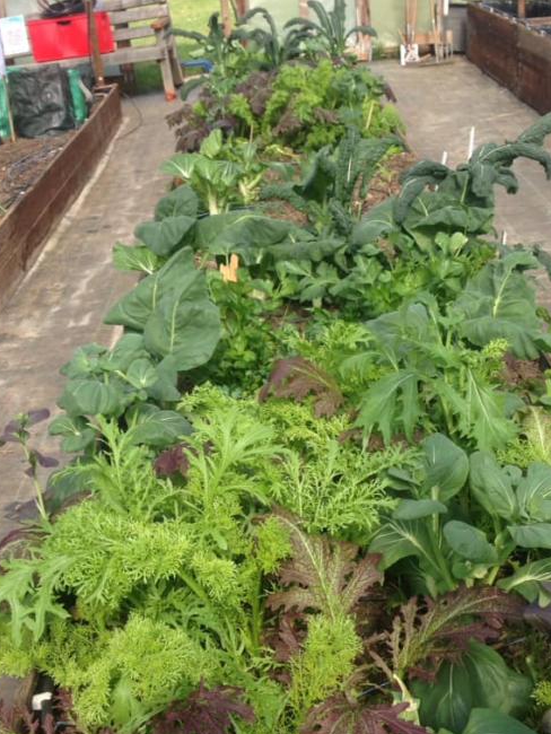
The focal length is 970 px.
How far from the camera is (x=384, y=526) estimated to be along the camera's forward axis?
2.12 metres

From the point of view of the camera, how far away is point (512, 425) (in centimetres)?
234

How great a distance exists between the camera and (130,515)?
2.06 meters

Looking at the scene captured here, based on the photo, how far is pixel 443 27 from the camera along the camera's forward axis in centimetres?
1390

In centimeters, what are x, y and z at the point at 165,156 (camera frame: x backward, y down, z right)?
(-1000, -216, -113)

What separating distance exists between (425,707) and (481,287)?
5.28ft

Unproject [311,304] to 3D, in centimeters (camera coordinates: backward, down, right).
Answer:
(-394, -25, 14)

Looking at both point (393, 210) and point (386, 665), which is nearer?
point (386, 665)

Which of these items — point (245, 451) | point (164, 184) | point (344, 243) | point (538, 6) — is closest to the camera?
point (245, 451)

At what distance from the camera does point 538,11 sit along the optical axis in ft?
40.9

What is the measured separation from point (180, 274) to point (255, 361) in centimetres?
39

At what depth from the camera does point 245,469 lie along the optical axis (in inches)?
89.4

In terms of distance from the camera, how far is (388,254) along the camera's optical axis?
4.00 m

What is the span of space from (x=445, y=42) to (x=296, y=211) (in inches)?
381

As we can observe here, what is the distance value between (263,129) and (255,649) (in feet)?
17.5

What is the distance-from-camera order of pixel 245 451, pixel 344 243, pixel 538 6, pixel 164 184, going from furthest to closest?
1. pixel 538 6
2. pixel 164 184
3. pixel 344 243
4. pixel 245 451

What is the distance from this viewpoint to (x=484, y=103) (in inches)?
418

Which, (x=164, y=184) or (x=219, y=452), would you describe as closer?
(x=219, y=452)

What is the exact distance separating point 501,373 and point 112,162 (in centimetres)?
792

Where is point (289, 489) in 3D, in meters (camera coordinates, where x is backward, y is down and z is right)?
(-2.17, 0.28, 0.03)

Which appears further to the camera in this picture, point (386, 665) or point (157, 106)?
point (157, 106)

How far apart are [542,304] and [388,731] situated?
3866 mm

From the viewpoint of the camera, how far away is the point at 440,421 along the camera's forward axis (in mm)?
2572
